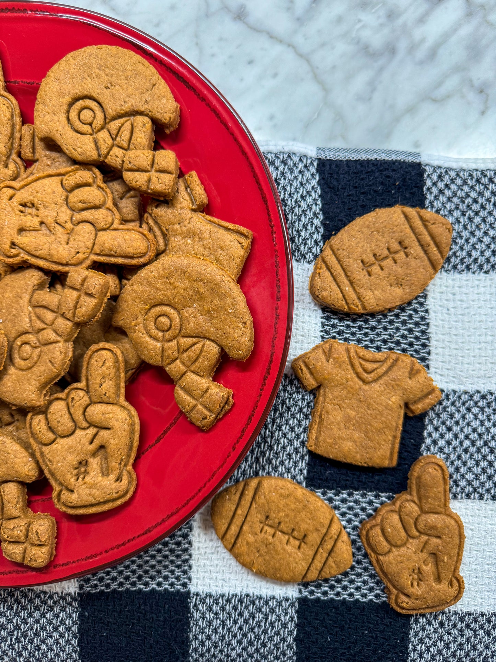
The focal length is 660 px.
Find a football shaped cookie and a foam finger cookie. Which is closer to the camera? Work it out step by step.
Football shaped cookie: pixel (280, 530), depth ~ 37.4 cm
Foam finger cookie: pixel (89, 437), depth ~ 33.5 cm
Depths: 33.5 < 37.4
Closer to the camera: foam finger cookie
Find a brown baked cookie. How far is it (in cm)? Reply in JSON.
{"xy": [187, 329], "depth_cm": 33.2}
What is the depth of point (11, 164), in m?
0.335
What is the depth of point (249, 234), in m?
0.335
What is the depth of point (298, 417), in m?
0.383
